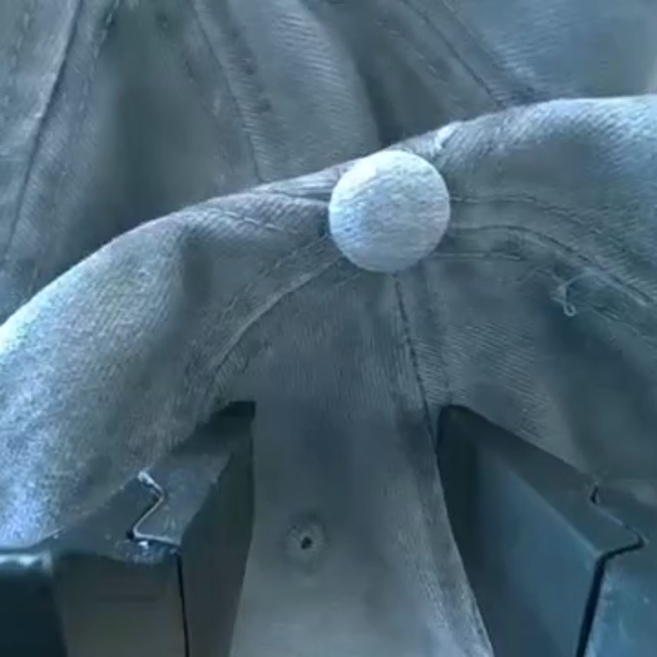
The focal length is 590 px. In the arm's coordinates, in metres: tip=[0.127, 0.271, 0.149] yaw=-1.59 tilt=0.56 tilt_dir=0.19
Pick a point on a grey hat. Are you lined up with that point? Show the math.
Grey hat: pixel (449, 312)
Where the gripper would land: (360, 436)
Offset right in the picture ≈ 0.016 m
Offset up in the picture ≈ 0.020 m
Picture right, in the arm's axes = (cos(yaw), sin(yaw)) = (cos(-1.59), sin(-1.59)) = (-0.019, -1.000)
Picture up, in the arm's axes = (-sin(yaw), cos(yaw)) = (1.000, -0.019)
Move = offset right × picture right + offset up × picture up = 0.016 × (-0.019, -1.000) + 0.020 × (1.000, -0.019) = (0.020, -0.016) m
Goal = tip + move = (0.127, 0.271) + (0.020, -0.016) = (0.147, 0.255) m
Distance to move = √(0.020² + (-0.016)²) = 0.026 m
Lined up (within 0.02 m)? 0.026 ≥ 0.02, so no
